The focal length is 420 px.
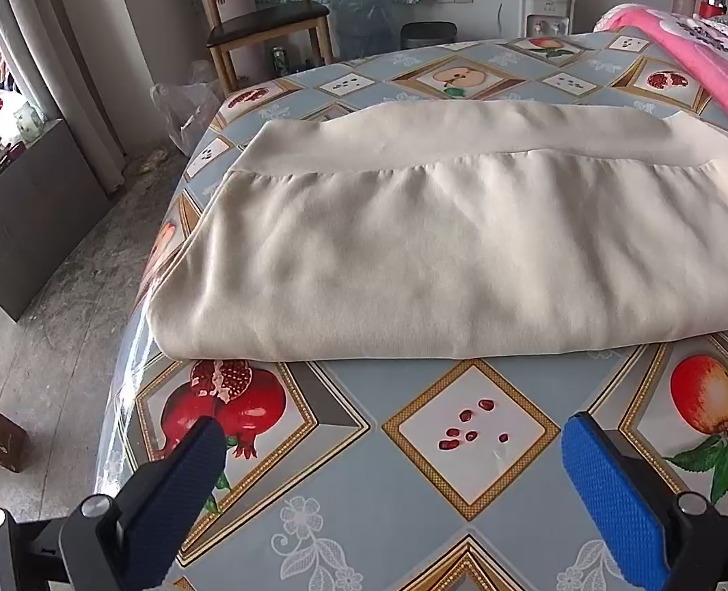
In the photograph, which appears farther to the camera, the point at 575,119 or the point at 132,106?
the point at 132,106

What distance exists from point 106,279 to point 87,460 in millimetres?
563

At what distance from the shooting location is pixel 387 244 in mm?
271

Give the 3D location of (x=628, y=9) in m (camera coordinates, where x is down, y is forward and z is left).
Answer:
(-0.612, 0.597, -0.539)

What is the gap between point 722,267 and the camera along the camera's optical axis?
0.666 ft

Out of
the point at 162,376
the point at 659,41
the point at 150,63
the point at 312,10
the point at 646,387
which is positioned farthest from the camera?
the point at 150,63

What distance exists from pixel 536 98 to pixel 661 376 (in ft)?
1.22

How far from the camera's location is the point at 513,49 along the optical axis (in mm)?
547

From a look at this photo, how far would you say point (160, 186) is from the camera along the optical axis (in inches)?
53.57

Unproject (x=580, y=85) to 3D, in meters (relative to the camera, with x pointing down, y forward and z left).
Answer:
(-0.284, 0.456, -0.282)

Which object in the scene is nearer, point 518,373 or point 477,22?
point 518,373

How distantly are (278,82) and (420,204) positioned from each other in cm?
42.2

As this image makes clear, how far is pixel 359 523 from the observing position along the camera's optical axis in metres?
0.19

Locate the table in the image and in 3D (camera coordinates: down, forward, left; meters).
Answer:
[461,525], at (0.112, 0.178, -0.045)

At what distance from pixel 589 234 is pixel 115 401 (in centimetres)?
34.7

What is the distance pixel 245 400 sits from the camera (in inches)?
9.52

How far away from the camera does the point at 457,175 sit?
290 mm

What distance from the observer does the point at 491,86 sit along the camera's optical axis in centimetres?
46.5
